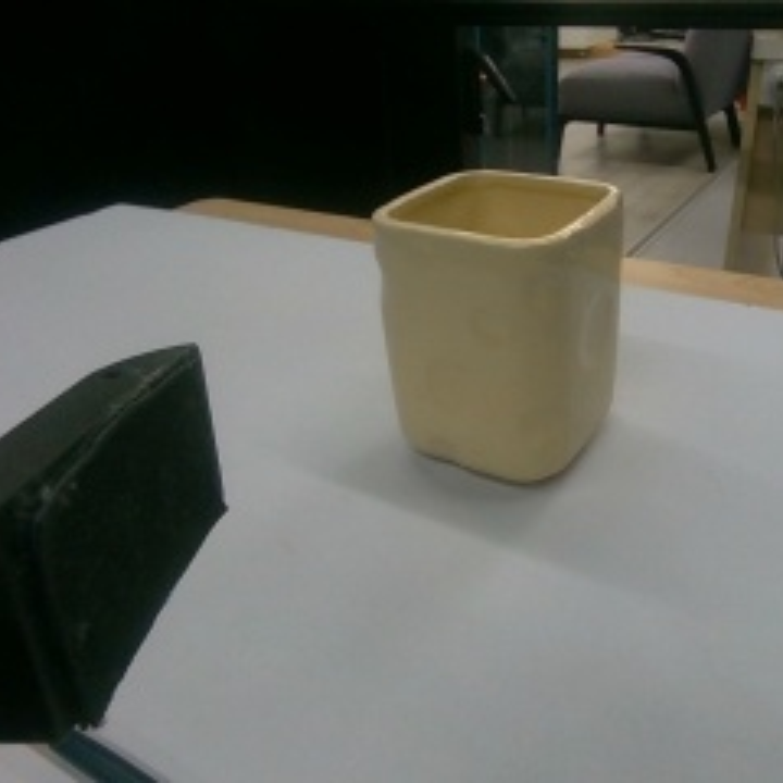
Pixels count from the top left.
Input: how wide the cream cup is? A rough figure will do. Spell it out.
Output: Ninety-six millimetres.
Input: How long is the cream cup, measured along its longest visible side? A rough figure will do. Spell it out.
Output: One hundred thirty-seven millimetres.
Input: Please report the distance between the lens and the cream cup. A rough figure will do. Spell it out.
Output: Two hundred fifty-eight millimetres.
